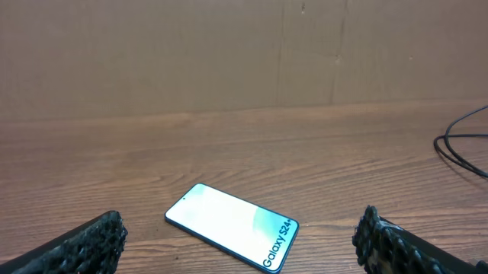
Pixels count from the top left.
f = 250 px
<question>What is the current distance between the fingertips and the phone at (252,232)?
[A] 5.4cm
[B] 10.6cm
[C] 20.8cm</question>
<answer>C</answer>
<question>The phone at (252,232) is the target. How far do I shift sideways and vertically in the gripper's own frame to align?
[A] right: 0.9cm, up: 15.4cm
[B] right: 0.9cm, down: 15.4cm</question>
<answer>B</answer>
